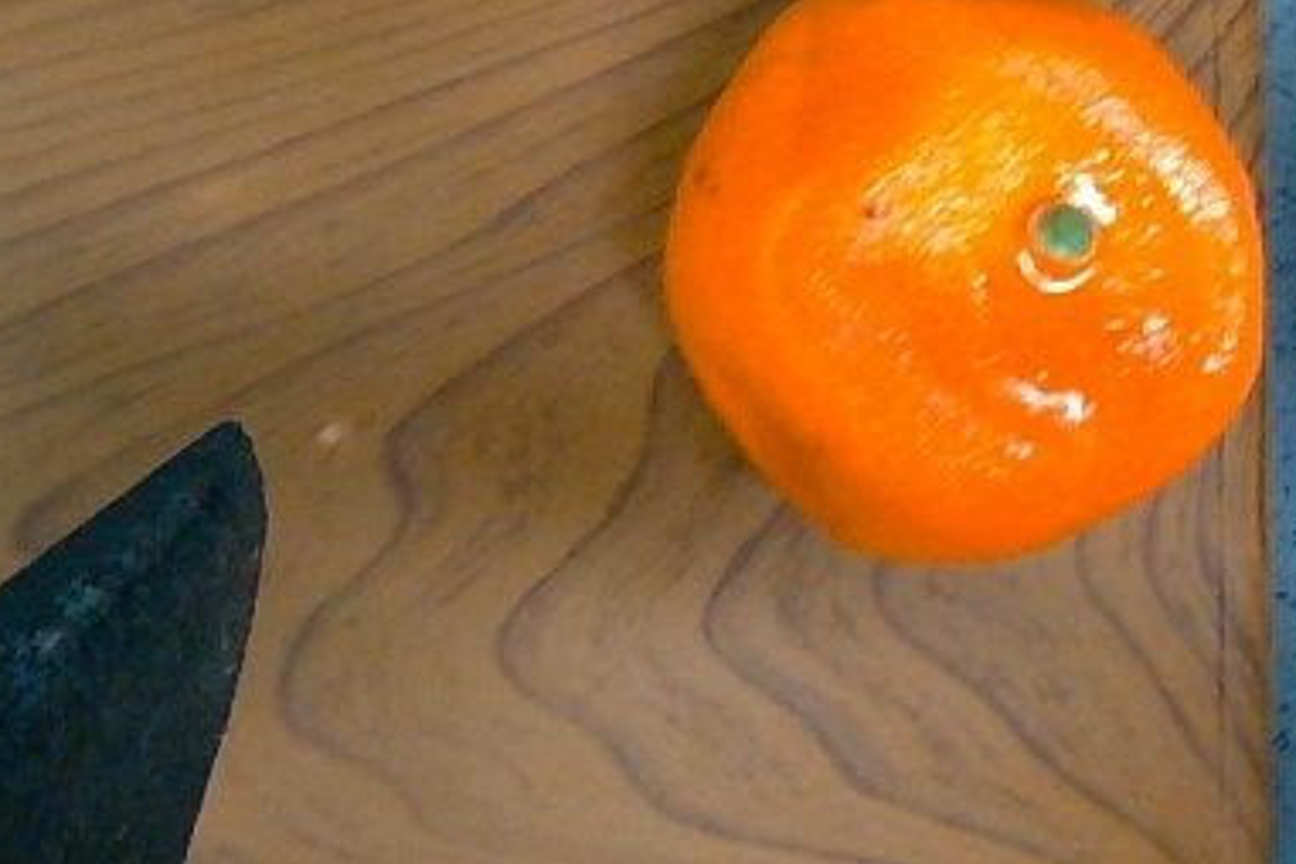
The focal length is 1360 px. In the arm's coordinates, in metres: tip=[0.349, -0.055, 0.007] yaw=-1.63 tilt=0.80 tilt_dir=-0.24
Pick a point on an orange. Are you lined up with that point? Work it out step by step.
Orange: at (960, 246)
Where the gripper would land, going straight down: (629, 533)
Error right in the picture ≈ 0.025 m
Error up in the picture ≈ 0.029 m
Picture right, in the arm's axes = (cos(yaw), sin(yaw)) = (cos(-1.63), sin(-1.63)) = (-0.059, -0.998)
Picture up, in the arm's axes = (-sin(yaw), cos(yaw)) = (0.998, -0.059)
Move = error right × picture right + error up × picture up = 0.025 × (-0.059, -0.998) + 0.029 × (0.998, -0.059) = (0.027, -0.027) m
New position = tip + move = (0.349, -0.055) + (0.027, -0.027) = (0.376, -0.082) m
Distance to move = √(0.027² + (-0.027)²) = 0.038 m
Lined up (within 0.02 m)? 0.038 ≥ 0.02, so no
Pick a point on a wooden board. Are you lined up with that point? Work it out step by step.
Wooden board: at (117, 62)
Where the gripper would land, going straight down: (629, 533)
Error right in the picture ≈ -0.074 m
Error up in the picture ≈ 0.059 m
Picture right, in the arm's axes = (cos(yaw), sin(yaw)) = (cos(-1.63), sin(-1.63)) = (-0.059, -0.998)
Picture up, in the arm's axes = (-sin(yaw), cos(yaw)) = (0.998, -0.059)
Move = error right × picture right + error up × picture up = -0.074 × (-0.059, -0.998) + 0.059 × (0.998, -0.059) = (0.063, 0.070) m
New position = tip + move = (0.349, -0.055) + (0.063, 0.070) = (0.412, 0.015) m
Distance to move = √(0.063² + 0.070²) = 0.094 m
Lined up (within 0.02 m)? 0.094 ≥ 0.02, so no
